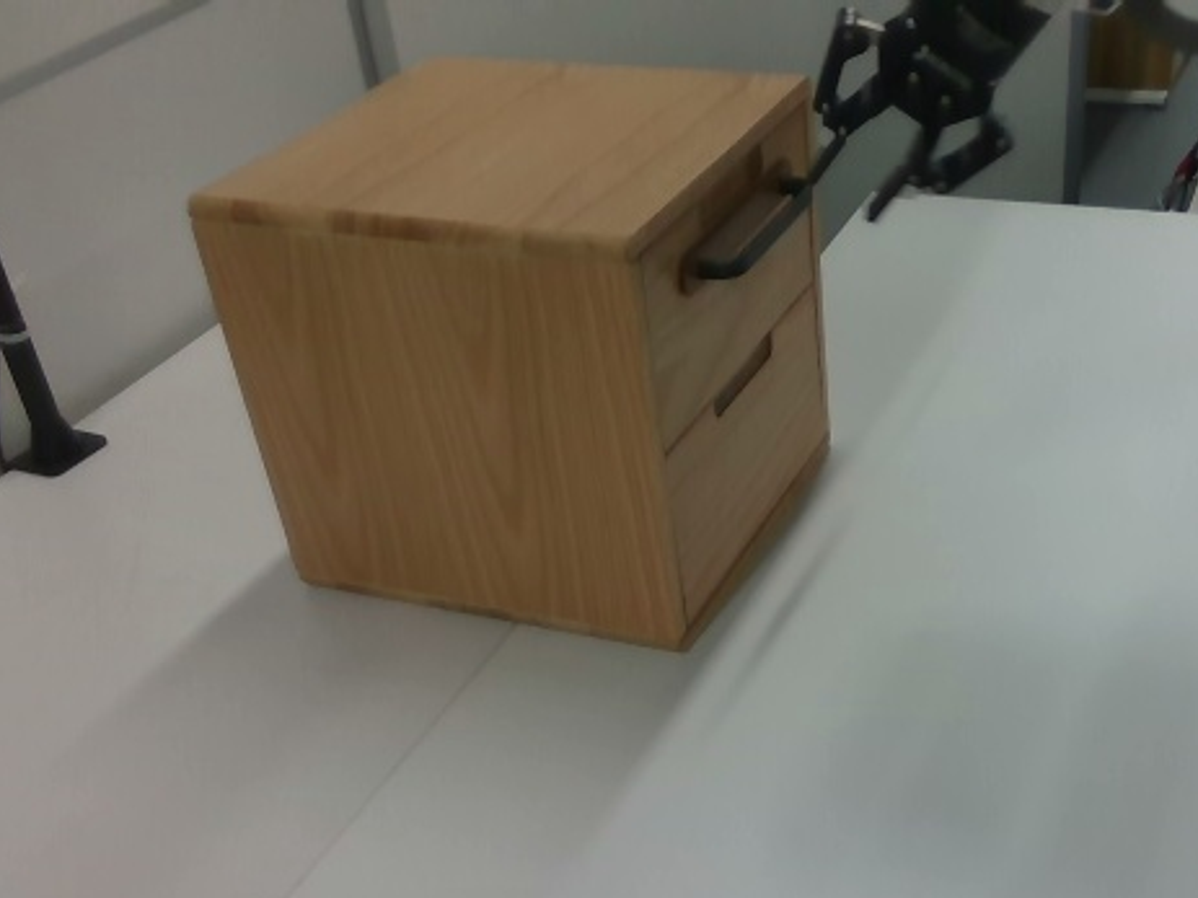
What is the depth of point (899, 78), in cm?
98.8
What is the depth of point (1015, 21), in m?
0.942
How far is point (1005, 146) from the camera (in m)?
1.020
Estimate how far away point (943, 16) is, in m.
0.950
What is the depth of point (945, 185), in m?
1.041
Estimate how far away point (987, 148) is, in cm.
102.3
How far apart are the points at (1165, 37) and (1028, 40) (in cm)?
13.4
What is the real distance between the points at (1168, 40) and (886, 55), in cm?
20.6
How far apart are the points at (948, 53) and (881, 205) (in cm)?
12.5
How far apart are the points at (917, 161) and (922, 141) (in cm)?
1.8
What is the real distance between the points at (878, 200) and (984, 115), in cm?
9.2
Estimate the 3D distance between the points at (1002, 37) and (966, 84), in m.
0.051
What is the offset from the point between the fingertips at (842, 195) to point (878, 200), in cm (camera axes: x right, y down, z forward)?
2.4, 0.4, -0.1
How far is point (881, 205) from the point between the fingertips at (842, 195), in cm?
2.9
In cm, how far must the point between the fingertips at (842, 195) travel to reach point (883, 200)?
2.9
